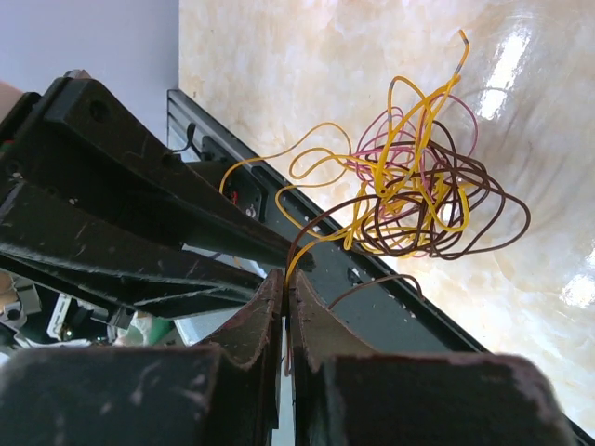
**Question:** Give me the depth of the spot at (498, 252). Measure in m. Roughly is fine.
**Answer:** 0.22 meters

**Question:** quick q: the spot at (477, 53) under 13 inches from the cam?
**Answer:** Yes

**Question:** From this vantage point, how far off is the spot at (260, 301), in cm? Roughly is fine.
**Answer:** 10 centimeters

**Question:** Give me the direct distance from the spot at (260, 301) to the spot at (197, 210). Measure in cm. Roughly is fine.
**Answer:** 6 centimeters

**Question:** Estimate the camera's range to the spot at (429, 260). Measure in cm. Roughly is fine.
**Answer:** 26 centimeters

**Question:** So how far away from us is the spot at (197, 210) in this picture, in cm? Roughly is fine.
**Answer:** 15 centimeters

